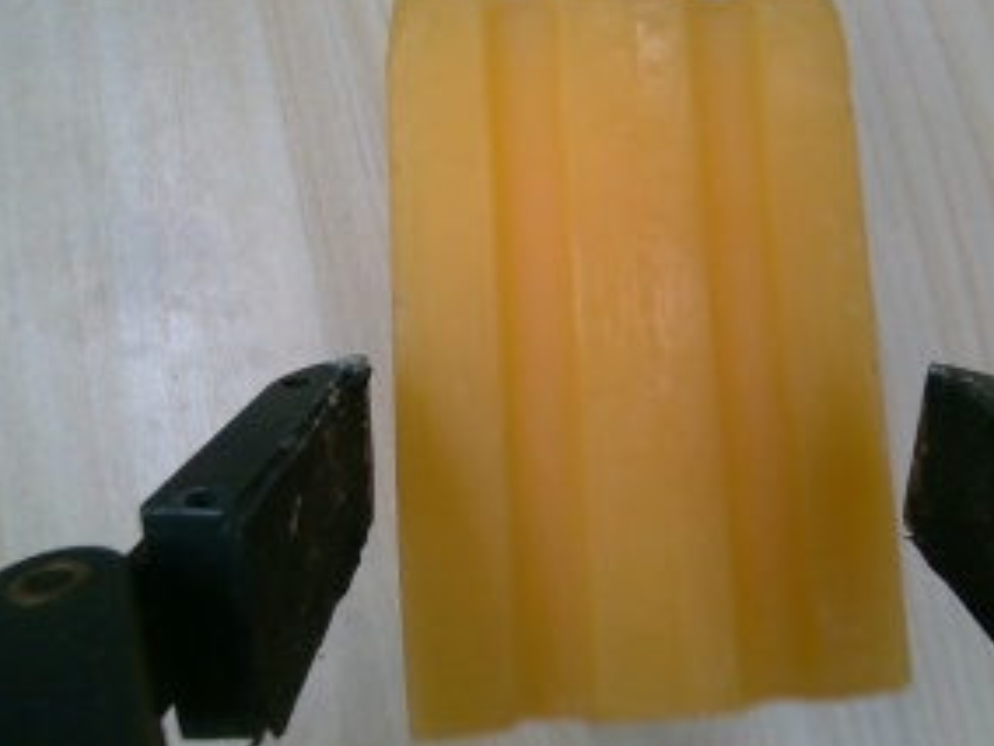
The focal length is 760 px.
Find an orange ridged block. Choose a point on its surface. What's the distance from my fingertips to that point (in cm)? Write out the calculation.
Where the fingertips would meet: pixel (625, 404), depth: about 11.2 cm
Orange ridged block: pixel (645, 523), depth: about 10.2 cm
Ahead = object depth - fingertip depth = 10.2 - 11.2 = -1.0 cm
Right of the fingertips: about 0.2 cm
Down from the fingertips: about 1.5 cm
Total distance = sqrt(ahead^2 + right^2 + down^2) = sqrt((-1.0)^2 + 0.2^2 + 1.5^2) = 1.8 cm
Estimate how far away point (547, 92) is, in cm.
10.9
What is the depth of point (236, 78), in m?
0.193
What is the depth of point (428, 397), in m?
0.107
